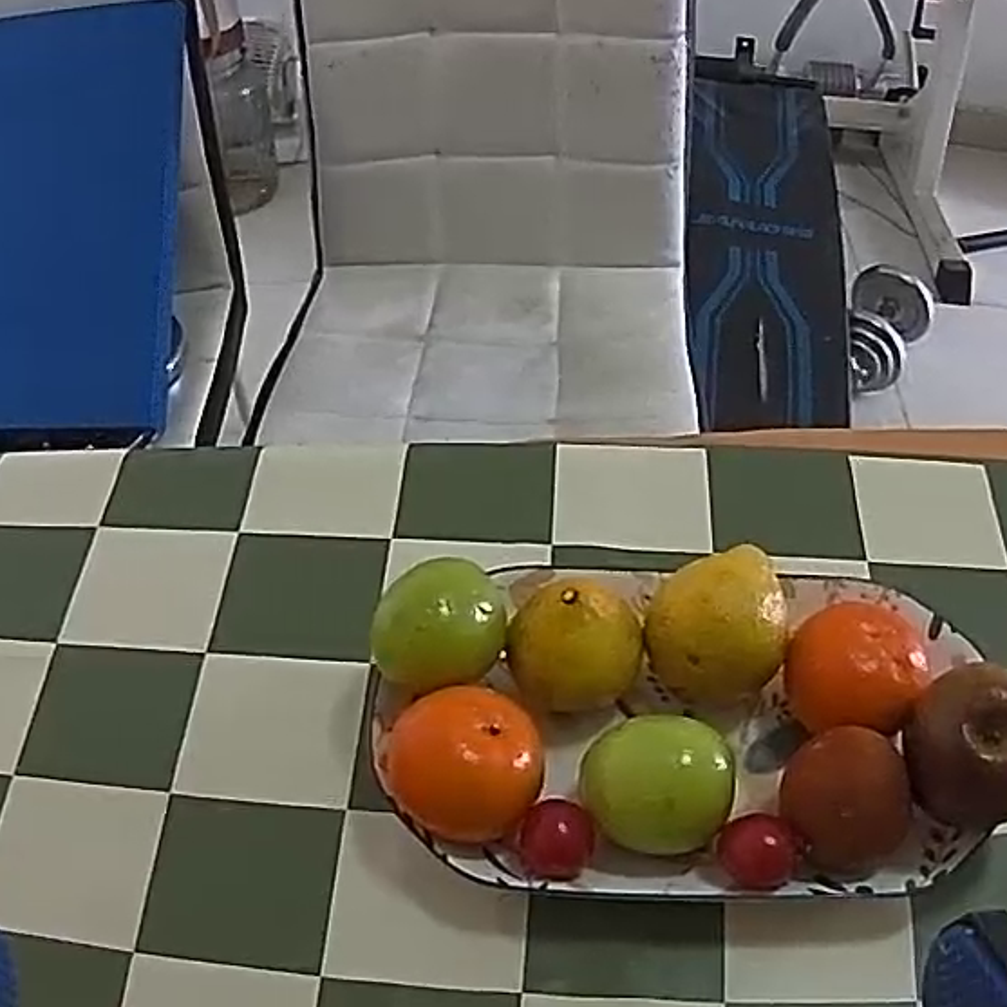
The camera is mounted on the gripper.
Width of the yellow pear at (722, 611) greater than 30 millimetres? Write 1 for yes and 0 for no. 1
